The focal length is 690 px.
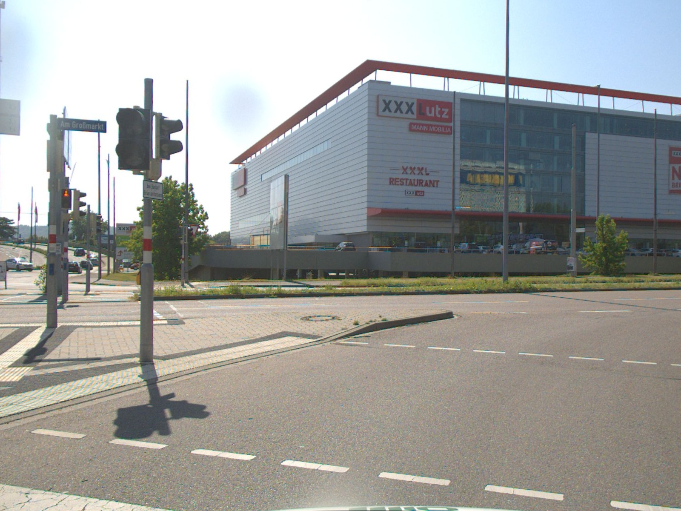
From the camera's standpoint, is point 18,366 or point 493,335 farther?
point 493,335

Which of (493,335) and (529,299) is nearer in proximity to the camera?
(493,335)

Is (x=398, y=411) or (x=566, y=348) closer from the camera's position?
(x=398, y=411)

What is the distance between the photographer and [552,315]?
1483cm

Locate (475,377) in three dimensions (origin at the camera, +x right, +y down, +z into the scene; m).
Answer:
(1.61, 1.40, 8.17)

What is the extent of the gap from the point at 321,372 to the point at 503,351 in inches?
123

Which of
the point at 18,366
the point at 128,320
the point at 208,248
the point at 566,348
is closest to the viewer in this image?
the point at 18,366

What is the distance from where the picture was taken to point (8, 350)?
986 centimetres

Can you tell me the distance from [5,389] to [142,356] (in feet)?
6.42

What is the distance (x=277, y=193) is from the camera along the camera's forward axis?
43.6 meters

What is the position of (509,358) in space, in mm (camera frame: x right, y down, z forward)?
(2415, 1402, 9737)

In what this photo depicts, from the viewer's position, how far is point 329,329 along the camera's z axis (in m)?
11.9

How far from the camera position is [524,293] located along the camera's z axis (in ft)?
74.5

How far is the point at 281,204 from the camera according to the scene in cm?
4208

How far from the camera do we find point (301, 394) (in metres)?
7.13

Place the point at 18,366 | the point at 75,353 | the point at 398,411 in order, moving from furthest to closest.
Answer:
the point at 75,353
the point at 18,366
the point at 398,411

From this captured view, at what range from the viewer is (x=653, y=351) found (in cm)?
1026

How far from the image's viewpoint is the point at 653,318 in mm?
14488

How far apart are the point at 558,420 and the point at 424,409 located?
1239 mm

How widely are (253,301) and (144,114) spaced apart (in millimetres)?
10957

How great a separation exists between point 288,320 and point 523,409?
267 inches

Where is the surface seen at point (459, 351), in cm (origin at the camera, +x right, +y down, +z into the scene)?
(178, 136, 1021)

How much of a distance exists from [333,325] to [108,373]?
4.84 m
